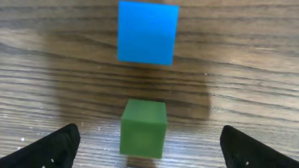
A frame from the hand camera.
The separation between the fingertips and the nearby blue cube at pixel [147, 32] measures 6 centimeters.
